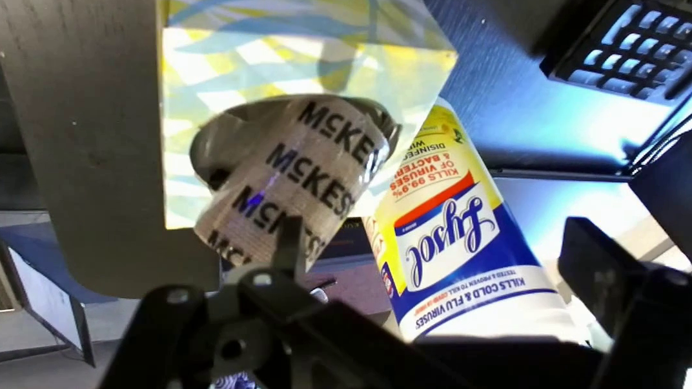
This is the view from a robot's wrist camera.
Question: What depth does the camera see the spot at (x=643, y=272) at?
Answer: It's about 12.6 cm away.

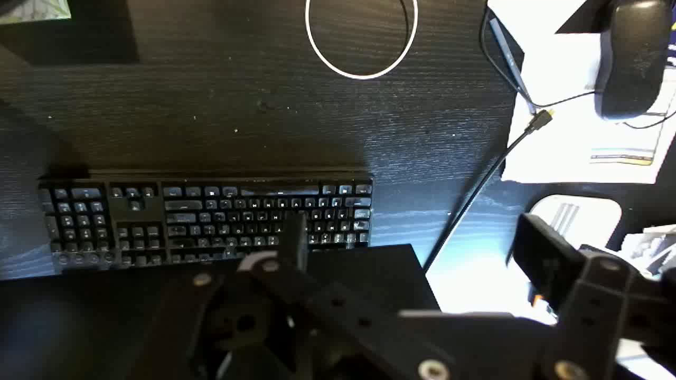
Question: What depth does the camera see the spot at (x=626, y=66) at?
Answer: It's about 48.5 cm away.

